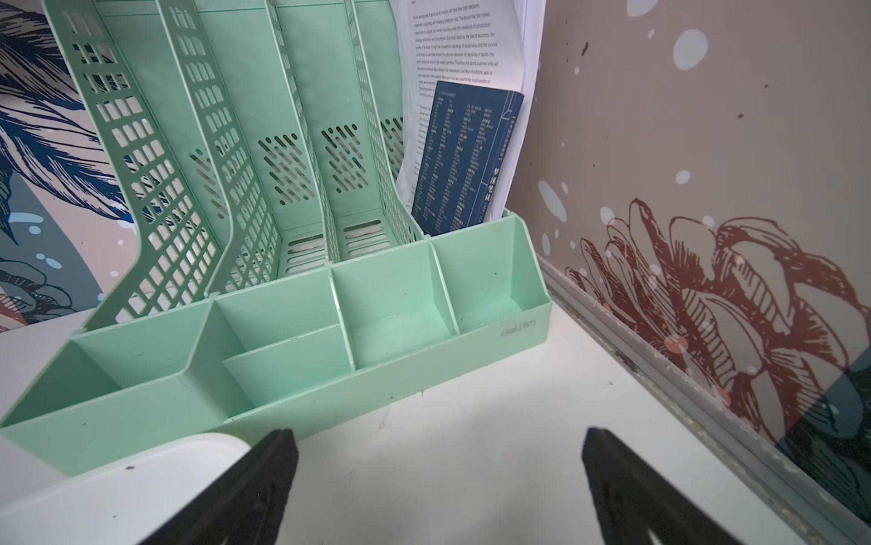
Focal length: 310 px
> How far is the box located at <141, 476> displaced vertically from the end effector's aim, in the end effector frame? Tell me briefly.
Around 116 millimeters down, I think.
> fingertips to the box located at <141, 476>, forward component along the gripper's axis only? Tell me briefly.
Roughly 60 millimeters ahead of the tips.
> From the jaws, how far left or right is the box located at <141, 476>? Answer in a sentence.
My estimate is 194 millimeters left.
